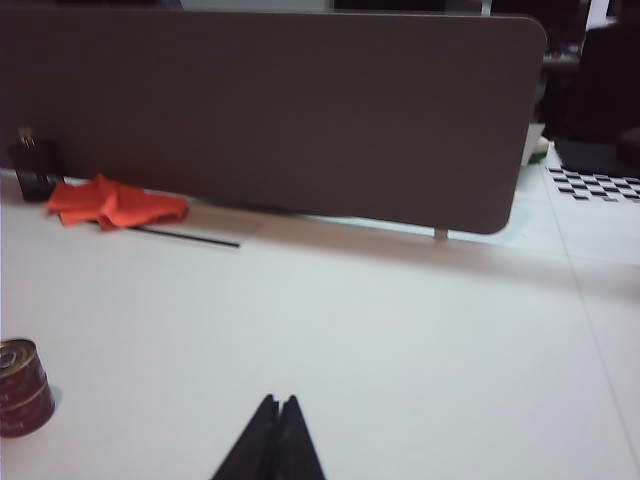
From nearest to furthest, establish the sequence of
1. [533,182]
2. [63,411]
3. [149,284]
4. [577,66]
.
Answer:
[63,411] → [149,284] → [533,182] → [577,66]

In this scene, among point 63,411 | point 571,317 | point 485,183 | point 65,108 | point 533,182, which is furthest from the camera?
point 533,182

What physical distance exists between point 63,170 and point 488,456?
95.4 cm

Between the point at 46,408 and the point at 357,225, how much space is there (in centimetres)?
54.9

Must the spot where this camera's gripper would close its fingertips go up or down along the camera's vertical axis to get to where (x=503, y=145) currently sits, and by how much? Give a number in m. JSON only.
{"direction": "up", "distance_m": 0.175}

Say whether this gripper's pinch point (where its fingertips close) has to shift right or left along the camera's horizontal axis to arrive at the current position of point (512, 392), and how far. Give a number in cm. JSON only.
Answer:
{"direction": "right", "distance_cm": 20.5}

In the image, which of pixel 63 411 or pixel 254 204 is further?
pixel 254 204

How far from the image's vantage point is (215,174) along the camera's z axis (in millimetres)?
856

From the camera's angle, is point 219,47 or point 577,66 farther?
point 577,66

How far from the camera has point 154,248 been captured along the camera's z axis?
75.4 centimetres

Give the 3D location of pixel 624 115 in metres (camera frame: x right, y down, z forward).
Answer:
(1.841, -0.759, 2.811)

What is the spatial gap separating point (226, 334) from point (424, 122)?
42.1 cm

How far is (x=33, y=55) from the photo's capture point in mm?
845

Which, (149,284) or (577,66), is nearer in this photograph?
(149,284)

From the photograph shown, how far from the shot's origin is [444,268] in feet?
2.31

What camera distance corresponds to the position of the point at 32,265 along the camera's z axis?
0.70 metres

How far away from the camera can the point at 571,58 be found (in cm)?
328.9

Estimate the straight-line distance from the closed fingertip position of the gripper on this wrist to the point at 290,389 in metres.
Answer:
0.40

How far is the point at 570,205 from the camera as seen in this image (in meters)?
0.93

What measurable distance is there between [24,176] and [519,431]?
971 mm

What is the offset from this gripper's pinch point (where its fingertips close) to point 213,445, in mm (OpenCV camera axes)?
(-94, 153, 324)

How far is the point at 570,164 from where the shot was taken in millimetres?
1144

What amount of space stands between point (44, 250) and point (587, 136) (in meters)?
3.19

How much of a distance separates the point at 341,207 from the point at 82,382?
1.572 ft

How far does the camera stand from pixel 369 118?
713mm

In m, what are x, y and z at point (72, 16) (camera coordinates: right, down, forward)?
(-0.434, -0.381, 0.781)

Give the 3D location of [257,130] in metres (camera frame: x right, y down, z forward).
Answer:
(-0.117, -0.186, 0.782)
